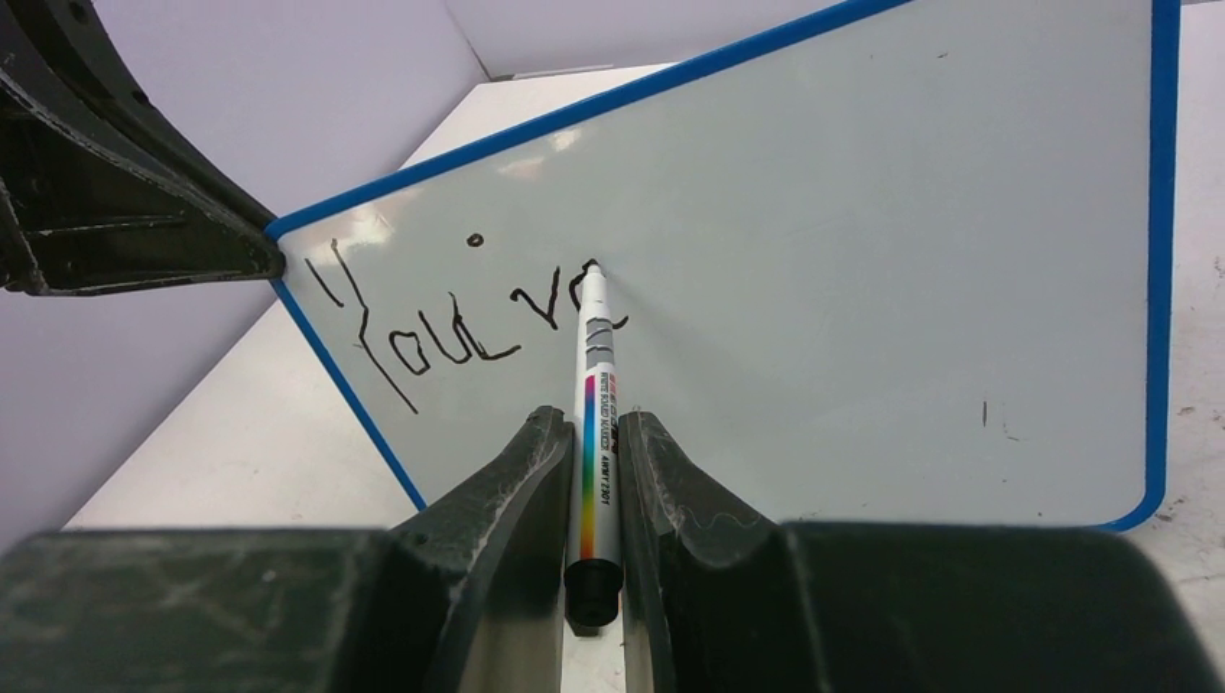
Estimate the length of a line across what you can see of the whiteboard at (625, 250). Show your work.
True size ≈ 30.0 cm
Endpoints: (279, 242), (1170, 264)
Apparent size = √((1170 - 279)² + (264 - 242)²) = 891 px
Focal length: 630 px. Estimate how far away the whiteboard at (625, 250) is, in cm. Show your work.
Depth = focal length · true size / apparent size = 630 · 30.0 / 891 = 21.2 cm
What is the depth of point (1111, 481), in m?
0.226
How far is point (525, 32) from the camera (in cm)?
80.5
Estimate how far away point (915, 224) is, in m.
0.196
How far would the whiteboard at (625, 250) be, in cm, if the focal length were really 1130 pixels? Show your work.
Depth = focal length · true size / apparent size = 1130 · 30.0 / 891 = 38.0 cm
